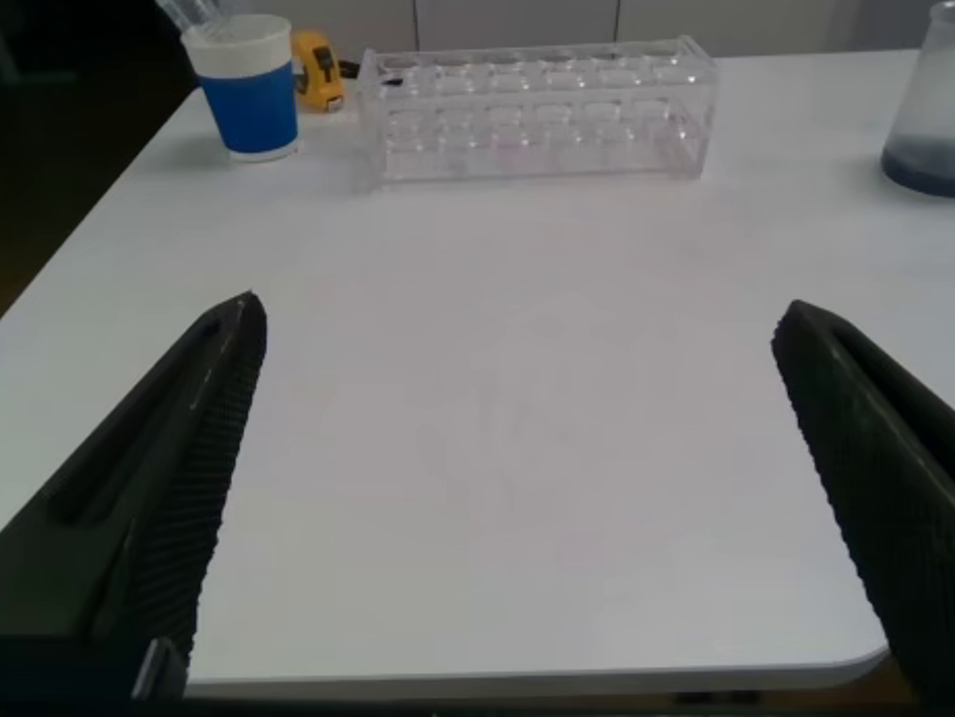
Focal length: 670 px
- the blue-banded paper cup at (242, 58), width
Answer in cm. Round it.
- Somewhere near 6 cm.
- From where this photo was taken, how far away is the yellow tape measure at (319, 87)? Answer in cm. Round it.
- The depth is 58 cm.
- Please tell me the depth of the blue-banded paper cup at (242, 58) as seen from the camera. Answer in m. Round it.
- Maybe 0.47 m.
